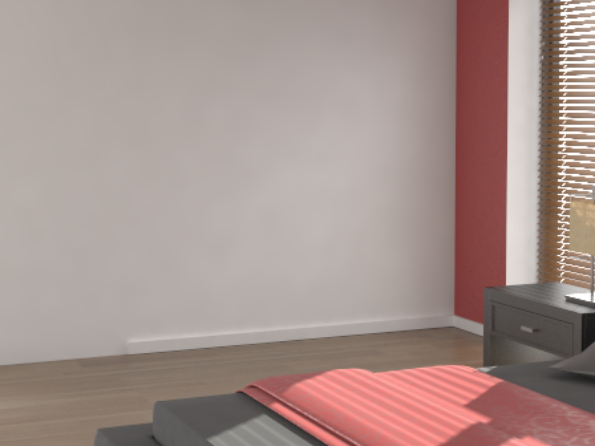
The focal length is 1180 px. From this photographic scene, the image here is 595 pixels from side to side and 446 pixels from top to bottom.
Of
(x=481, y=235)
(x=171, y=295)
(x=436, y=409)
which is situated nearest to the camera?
(x=436, y=409)

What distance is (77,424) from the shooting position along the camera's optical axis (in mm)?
4673

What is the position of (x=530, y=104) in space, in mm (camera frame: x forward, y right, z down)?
(6176, 1209, -620)

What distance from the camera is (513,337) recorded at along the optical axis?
5229mm

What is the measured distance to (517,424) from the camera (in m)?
3.51

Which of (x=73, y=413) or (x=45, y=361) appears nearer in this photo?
(x=73, y=413)

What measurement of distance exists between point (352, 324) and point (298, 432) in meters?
2.93

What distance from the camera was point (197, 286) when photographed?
238 inches

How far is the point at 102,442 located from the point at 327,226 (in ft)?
8.79

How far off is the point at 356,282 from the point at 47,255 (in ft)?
5.60

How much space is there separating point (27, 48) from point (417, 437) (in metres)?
3.15

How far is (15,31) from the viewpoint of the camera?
553cm

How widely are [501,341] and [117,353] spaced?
1.89 m

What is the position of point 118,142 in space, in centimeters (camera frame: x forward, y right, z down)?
(580, -89, -40)

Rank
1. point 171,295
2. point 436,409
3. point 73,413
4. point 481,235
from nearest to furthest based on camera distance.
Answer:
point 436,409 → point 73,413 → point 171,295 → point 481,235

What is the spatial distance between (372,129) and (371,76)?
286 mm

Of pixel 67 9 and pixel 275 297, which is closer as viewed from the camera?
pixel 67 9

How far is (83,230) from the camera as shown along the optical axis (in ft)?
18.9

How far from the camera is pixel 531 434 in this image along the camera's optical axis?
11.2ft

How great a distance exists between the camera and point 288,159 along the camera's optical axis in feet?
20.3

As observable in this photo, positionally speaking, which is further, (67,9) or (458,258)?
(458,258)

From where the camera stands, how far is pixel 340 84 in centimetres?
627

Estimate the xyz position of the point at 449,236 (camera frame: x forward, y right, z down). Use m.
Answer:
(6.64, 0.85, 0.08)
